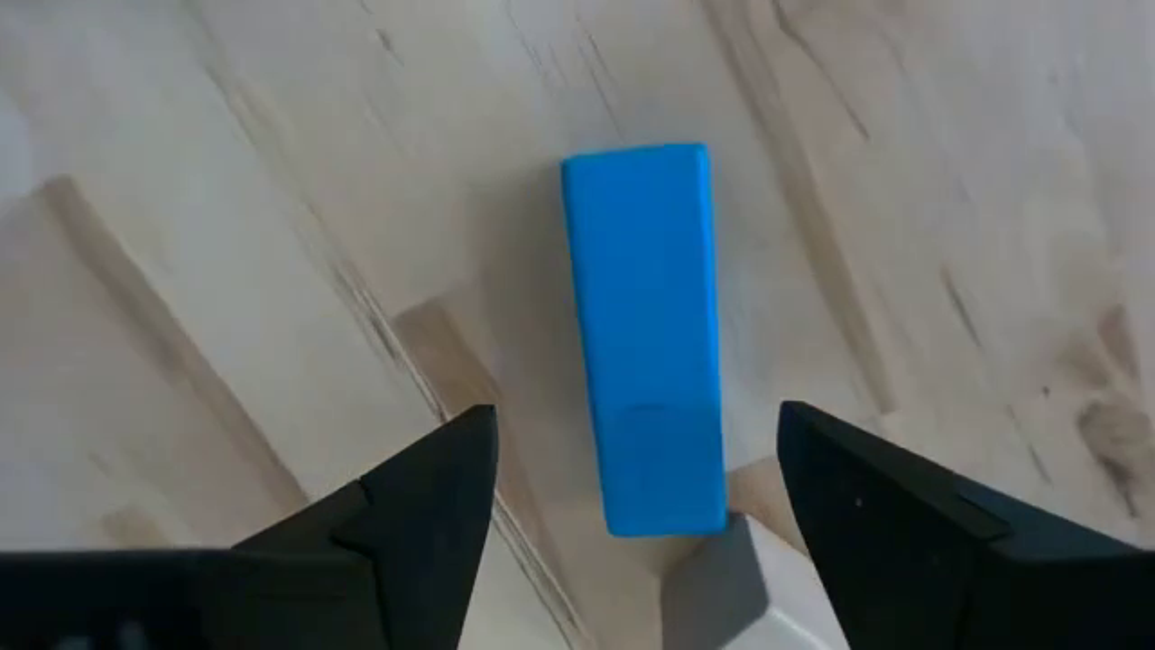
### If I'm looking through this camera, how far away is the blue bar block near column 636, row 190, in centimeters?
~9.3 centimeters

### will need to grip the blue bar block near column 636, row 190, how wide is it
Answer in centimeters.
~2.3 centimeters

